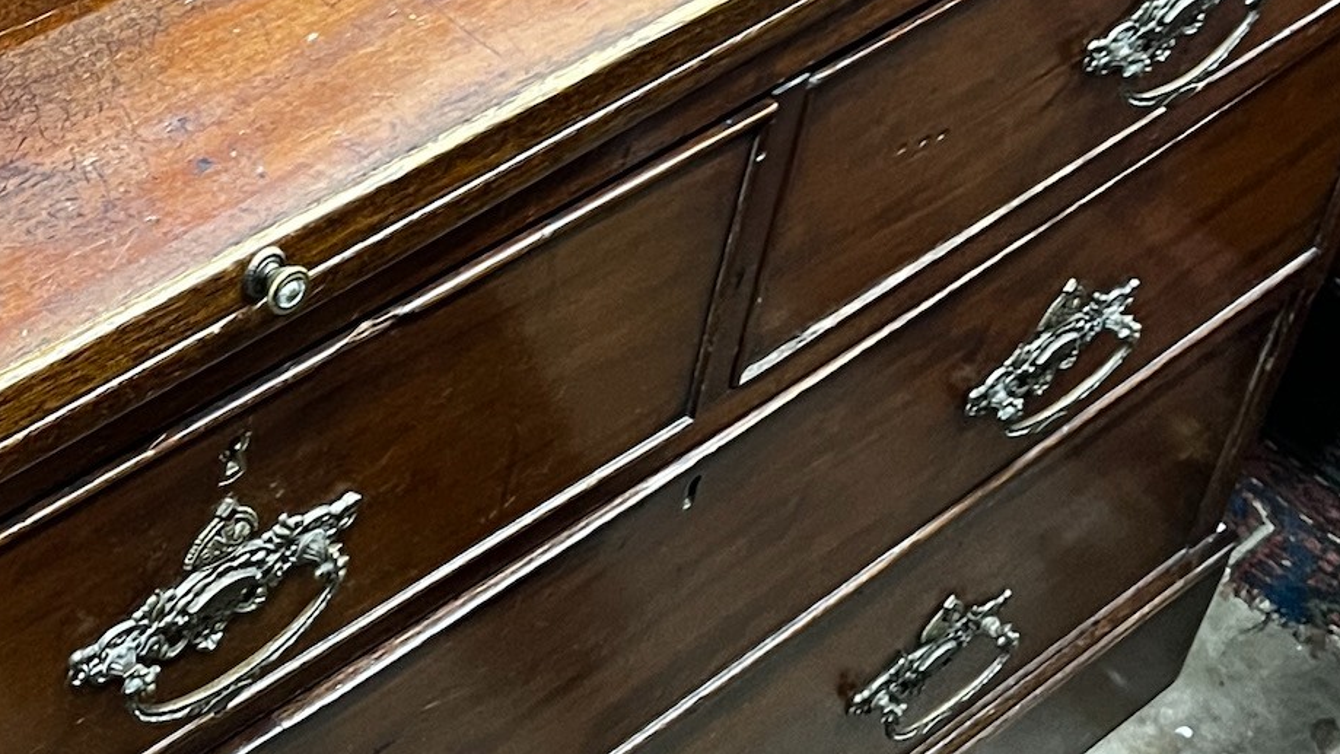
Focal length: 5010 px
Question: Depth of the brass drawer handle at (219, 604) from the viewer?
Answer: Approx. 6.9 ft

